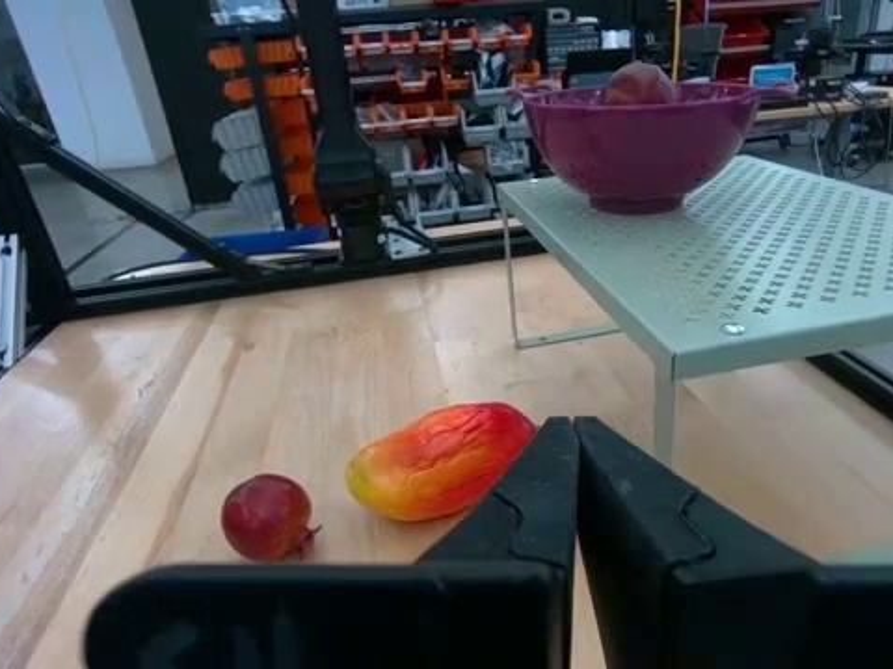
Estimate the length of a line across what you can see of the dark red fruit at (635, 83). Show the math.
Real size ≈ 4.2 cm
Opposite edges: (609, 83), (676, 83)
Size in the image = 676 - 609 = 67 px
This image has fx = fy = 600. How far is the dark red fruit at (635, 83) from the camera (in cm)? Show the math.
Distance from the camera = focal length * real size / size in the image = 600 * 4.2 / 67 = 37.6 cm
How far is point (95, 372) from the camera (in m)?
0.590
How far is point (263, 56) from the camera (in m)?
2.461
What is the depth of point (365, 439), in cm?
45.6
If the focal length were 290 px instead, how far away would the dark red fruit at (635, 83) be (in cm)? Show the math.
Distance from the camera = focal length * real size / size in the image = 290 * 4.2 / 67 = 18.2 cm
